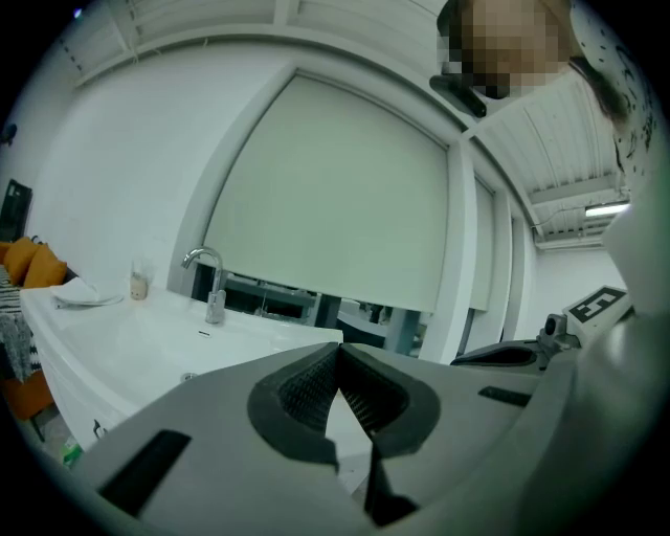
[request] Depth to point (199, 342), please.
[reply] 34.8 centimetres
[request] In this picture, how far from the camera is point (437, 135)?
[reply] 106.9 centimetres
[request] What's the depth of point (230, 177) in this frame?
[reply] 66.9 centimetres
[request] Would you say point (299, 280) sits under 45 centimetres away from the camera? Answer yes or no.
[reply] no
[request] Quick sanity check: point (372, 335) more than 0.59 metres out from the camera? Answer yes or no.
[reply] yes
